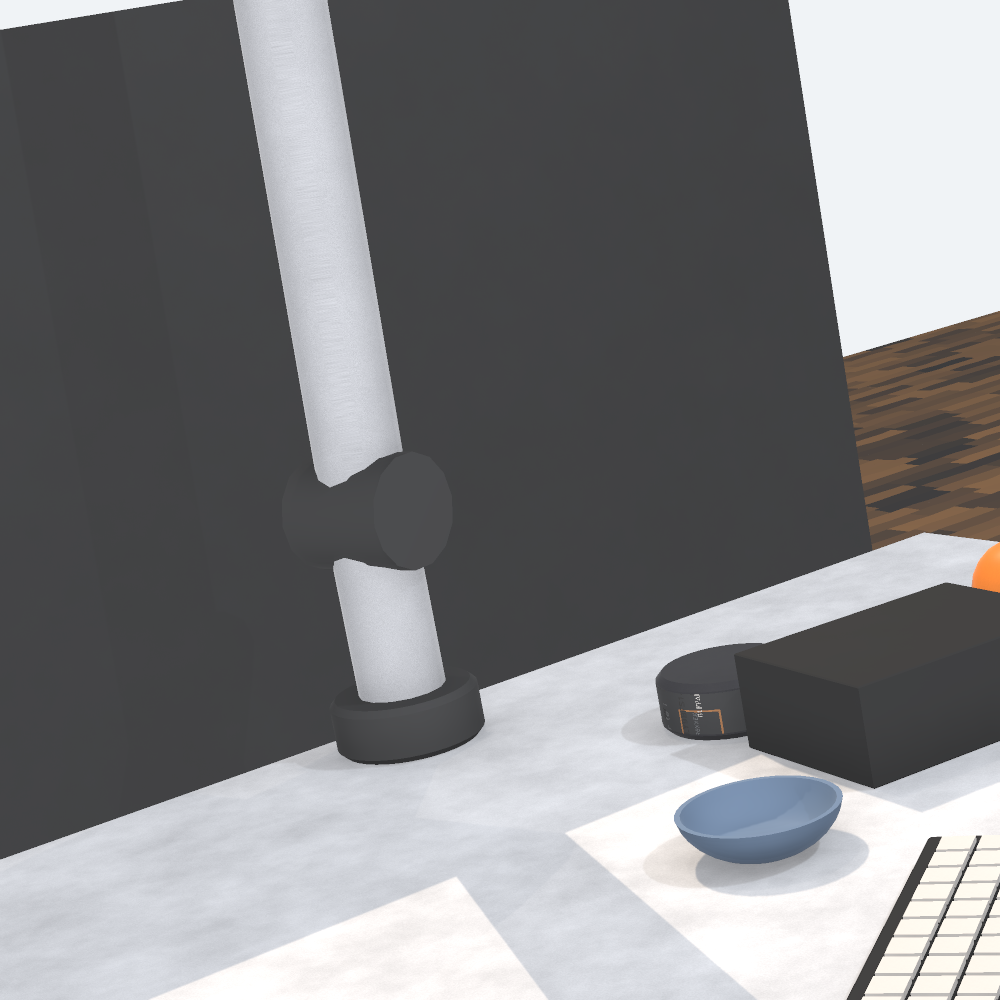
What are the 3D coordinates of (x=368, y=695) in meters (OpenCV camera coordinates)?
(-0.082, 0.122, 1.423)

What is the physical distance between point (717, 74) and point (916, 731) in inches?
25.67

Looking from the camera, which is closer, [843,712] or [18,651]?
[843,712]

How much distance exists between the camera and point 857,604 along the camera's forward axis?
1.571 metres

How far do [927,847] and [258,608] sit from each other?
58.5cm

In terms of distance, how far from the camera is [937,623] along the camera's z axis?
4.223 feet

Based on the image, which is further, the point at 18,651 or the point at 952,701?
the point at 18,651

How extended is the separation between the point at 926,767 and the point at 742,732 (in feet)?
0.452

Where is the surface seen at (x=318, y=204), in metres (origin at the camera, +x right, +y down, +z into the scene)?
(-0.108, -0.176, 1.360)

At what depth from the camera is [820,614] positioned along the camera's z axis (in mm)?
1563

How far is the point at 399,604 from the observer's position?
4.611 ft

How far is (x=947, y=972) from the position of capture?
937 millimetres

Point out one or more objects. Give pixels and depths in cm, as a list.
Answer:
- box [880,687]: 120.6 cm

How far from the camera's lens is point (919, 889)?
102.6cm

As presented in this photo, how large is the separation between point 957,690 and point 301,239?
468 mm

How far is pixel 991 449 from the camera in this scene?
17.360 feet

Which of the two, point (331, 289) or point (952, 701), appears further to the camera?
point (331, 289)

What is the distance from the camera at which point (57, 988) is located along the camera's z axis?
1.144 m
